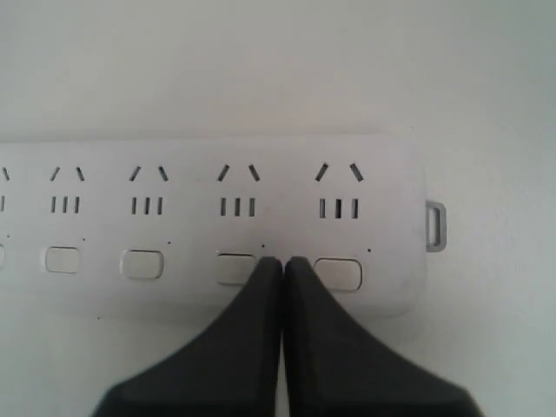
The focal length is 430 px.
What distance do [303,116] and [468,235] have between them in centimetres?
8.6

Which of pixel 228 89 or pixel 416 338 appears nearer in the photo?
pixel 416 338

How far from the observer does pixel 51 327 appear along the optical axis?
221mm

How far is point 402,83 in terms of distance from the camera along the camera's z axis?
186 millimetres

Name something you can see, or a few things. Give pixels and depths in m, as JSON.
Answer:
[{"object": "strip", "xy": [209, 226], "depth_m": 0.174}]

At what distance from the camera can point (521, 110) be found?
174mm

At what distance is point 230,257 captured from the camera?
0.171m

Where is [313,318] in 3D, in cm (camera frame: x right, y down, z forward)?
(0.7, 2.5, 8.3)

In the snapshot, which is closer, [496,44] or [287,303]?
[287,303]

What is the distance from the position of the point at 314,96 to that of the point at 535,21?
93mm

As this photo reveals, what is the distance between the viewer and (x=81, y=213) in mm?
189

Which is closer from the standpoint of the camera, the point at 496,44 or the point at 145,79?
the point at 496,44

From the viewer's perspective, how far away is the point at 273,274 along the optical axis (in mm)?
103

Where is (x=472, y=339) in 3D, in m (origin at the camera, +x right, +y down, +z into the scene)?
(0.078, 0.059, 0.173)

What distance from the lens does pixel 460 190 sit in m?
0.177

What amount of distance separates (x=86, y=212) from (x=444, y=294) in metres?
0.156

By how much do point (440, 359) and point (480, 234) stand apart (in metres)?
0.053

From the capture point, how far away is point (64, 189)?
0.192 m
